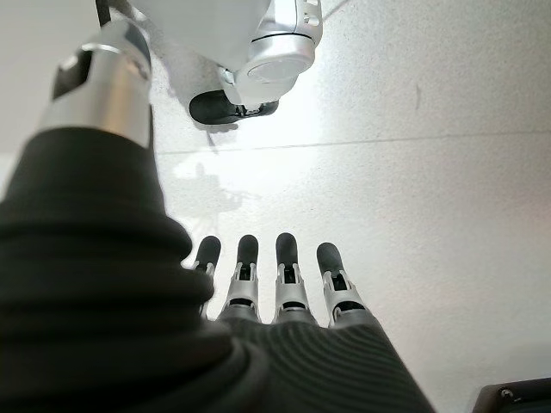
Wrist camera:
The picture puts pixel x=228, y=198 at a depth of 23.8 inches.
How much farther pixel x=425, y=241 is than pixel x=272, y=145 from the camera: 3.5 inches.
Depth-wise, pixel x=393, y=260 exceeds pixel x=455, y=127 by 4.2 inches.
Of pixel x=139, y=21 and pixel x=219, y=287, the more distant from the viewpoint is pixel x=219, y=287.
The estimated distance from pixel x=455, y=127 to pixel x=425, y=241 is 11.0 inches.
